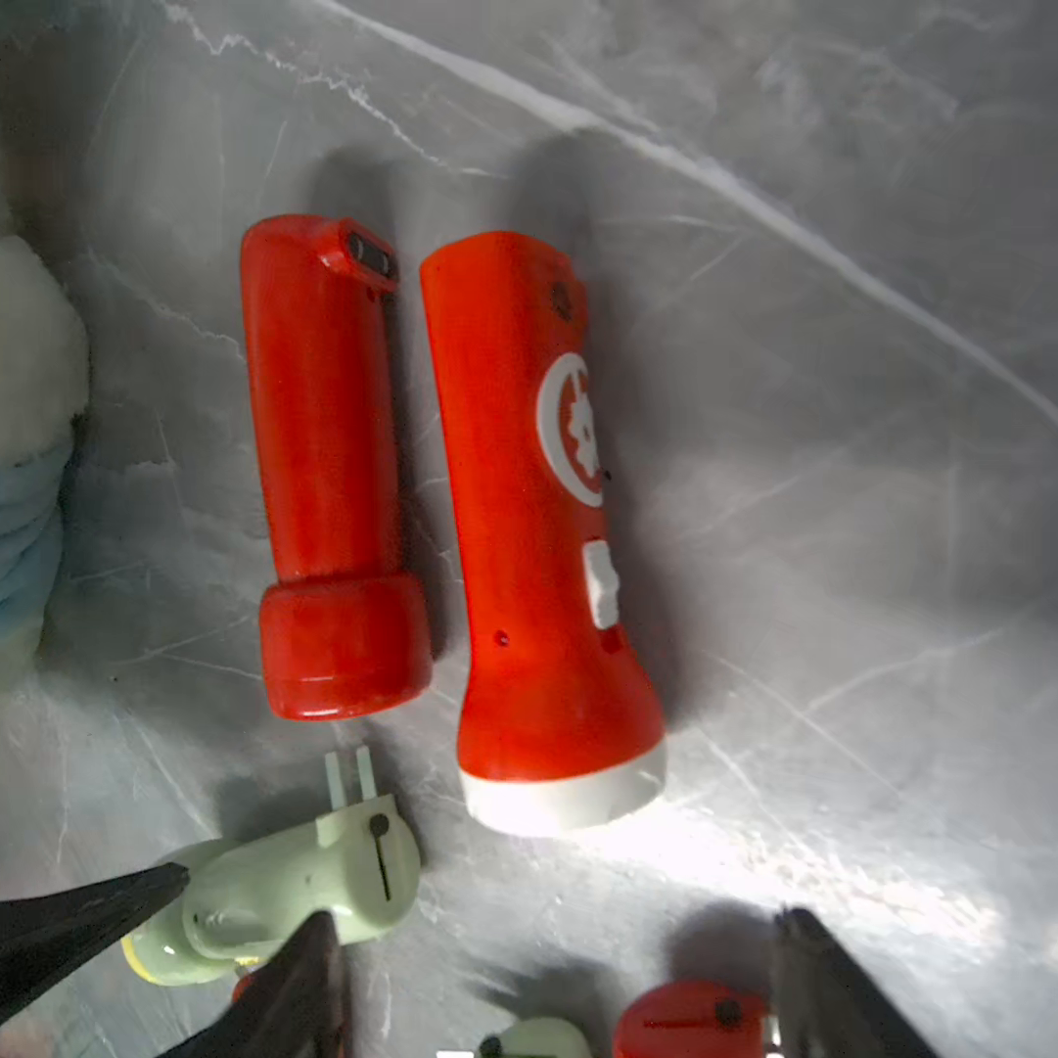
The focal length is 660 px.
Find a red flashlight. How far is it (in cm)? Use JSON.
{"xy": [344, 609], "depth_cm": 17.0}
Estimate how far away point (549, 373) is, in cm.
14.1
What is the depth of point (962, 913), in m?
0.139
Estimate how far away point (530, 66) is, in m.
0.159
